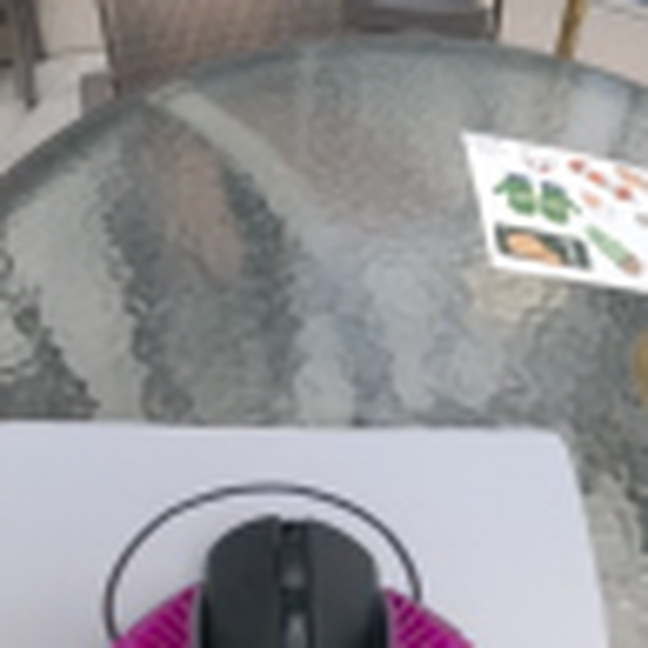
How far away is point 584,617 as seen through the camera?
0.194 metres

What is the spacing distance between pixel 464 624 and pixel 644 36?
305.8 centimetres

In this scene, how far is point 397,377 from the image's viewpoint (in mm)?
271

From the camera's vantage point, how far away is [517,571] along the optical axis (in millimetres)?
208

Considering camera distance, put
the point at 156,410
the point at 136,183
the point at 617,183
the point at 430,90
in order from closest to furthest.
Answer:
the point at 156,410 < the point at 136,183 < the point at 617,183 < the point at 430,90

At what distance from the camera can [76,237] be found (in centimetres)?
33.3

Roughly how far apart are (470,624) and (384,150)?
0.315 metres

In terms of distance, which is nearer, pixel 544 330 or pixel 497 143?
pixel 544 330

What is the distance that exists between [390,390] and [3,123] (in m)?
2.319

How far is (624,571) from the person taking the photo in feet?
0.682

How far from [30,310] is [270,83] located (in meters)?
0.294

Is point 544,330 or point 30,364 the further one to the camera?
point 544,330

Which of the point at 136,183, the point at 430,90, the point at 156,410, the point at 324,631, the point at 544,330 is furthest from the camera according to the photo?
the point at 430,90

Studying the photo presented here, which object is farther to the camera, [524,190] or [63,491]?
[524,190]

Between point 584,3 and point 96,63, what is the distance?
7.166ft

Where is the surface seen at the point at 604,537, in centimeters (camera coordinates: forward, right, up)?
(21.9, 12.3, -8.8)

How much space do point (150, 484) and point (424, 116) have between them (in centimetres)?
35.1

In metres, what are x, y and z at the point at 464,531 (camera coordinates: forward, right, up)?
(0.220, 0.057, -0.082)

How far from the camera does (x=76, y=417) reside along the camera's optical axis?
9.74 inches

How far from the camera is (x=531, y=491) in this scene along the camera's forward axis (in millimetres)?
232

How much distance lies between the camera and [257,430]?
248 mm

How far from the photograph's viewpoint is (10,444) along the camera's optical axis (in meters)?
0.235

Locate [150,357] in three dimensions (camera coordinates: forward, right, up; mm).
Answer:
(273, -83, -15)
